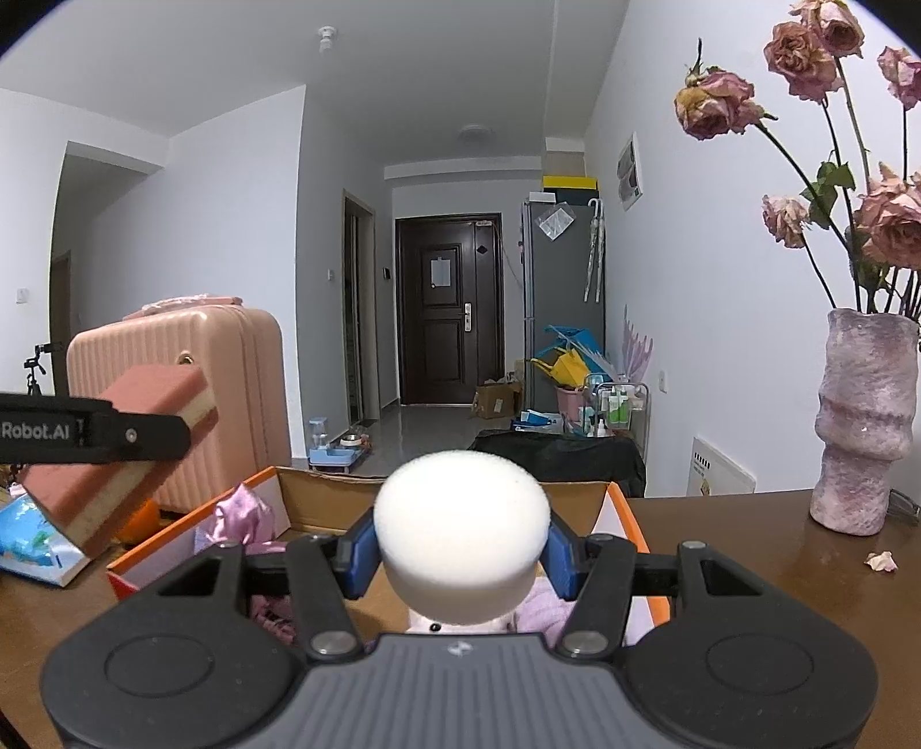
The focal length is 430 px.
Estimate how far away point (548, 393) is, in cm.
290.5
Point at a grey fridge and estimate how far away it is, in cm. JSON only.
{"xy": [562, 306], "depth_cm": 280.8}
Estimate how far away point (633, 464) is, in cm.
104.8
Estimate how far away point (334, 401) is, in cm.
322.1
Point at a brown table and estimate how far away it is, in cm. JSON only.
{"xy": [749, 530], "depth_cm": 37.1}
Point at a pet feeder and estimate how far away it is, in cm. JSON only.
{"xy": [339, 453], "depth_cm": 282.2}
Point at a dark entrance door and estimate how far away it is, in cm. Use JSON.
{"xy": [448, 323], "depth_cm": 468.0}
